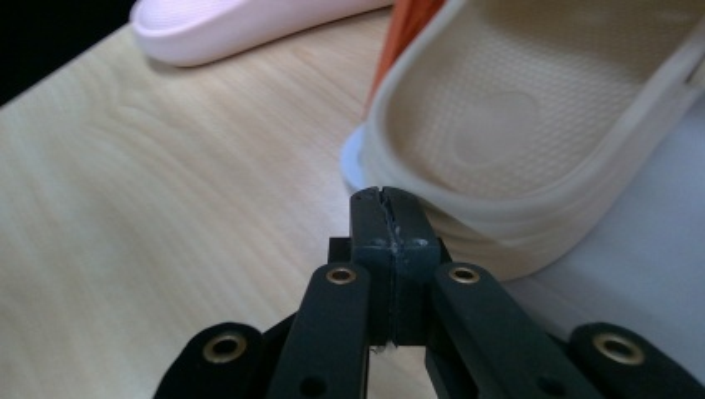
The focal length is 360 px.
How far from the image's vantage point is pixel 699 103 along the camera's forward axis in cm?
15.1

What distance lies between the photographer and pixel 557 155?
0.363 feet

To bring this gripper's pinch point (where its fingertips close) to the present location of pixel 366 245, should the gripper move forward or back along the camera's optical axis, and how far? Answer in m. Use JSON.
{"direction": "back", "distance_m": 0.032}

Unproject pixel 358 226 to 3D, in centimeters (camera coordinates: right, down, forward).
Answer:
(0.2, 0.6, 8.8)

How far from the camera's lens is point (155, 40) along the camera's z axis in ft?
0.790

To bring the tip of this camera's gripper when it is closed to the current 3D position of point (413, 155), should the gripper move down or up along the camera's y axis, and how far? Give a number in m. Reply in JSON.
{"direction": "up", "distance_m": 0.023}

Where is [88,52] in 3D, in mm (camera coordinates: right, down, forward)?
(-218, -123, 298)

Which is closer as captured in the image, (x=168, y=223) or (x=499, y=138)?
(x=499, y=138)

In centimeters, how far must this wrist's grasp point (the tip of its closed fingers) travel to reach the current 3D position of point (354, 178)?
5.7

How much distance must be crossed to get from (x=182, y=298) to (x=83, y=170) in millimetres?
125

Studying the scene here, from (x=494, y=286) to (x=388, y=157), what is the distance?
1.97 inches

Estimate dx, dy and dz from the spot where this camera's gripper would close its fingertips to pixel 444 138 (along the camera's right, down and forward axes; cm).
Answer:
(2.4, -3.0, 1.6)

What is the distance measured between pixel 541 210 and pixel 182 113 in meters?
0.220

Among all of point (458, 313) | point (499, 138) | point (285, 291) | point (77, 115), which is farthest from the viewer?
point (77, 115)

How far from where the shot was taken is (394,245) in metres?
0.081

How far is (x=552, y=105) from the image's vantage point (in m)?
0.125

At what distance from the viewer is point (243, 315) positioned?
0.511ft

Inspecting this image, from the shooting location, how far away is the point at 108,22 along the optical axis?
12.70 inches

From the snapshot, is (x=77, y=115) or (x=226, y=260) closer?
(x=226, y=260)

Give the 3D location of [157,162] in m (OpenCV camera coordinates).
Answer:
(-0.116, -0.023, 0.215)

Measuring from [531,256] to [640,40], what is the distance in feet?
0.310

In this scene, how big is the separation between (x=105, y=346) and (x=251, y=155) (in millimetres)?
114

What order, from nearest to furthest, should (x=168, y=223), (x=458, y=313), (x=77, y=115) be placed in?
(x=458, y=313) < (x=168, y=223) < (x=77, y=115)

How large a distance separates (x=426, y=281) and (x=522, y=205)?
3.2 centimetres

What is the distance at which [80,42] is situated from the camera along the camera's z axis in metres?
0.313

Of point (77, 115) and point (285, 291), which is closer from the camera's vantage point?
point (285, 291)

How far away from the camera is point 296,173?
0.189 metres
